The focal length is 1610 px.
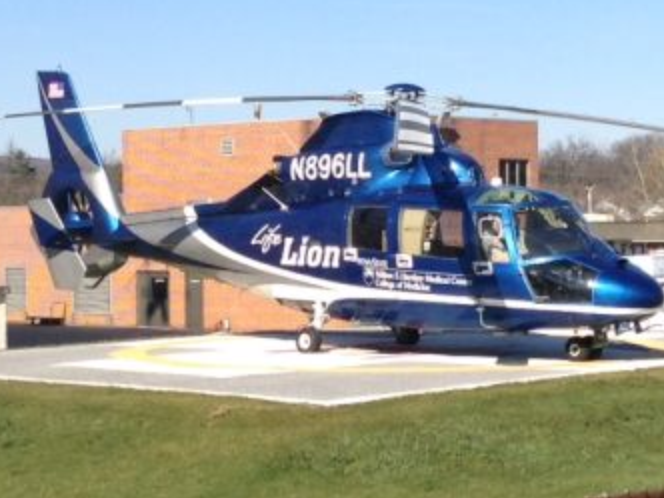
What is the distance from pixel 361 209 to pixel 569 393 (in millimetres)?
6417

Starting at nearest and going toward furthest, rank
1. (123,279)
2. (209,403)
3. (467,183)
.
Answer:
(209,403) < (467,183) < (123,279)

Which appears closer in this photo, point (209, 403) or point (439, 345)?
point (209, 403)

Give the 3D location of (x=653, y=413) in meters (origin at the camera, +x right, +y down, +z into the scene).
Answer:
(4.33, 2.21, 21.75)

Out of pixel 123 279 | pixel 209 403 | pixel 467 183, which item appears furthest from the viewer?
pixel 123 279

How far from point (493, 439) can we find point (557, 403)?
2475mm

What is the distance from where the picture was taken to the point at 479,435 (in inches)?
790

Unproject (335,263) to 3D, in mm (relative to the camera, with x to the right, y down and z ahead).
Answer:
(53, 246, 28329)

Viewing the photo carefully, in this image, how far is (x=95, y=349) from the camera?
3390 centimetres

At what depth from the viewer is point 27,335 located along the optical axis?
51079 millimetres

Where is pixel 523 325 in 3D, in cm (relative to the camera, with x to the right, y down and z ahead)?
(310, 123, 2615)

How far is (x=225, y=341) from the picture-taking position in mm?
34282

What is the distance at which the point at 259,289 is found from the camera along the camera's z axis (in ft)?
98.9

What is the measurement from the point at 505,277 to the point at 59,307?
4131cm

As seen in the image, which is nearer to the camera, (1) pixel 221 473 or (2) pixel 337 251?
(1) pixel 221 473

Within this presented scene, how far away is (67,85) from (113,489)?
16.5 m

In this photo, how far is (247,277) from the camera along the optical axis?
1186 inches

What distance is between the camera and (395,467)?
1882cm

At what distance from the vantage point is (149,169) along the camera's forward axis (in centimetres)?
5929

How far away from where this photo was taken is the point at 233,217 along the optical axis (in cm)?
3040

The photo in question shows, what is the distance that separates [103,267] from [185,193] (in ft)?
80.4

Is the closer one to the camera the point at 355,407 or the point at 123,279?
the point at 355,407

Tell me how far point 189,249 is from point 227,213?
111 centimetres
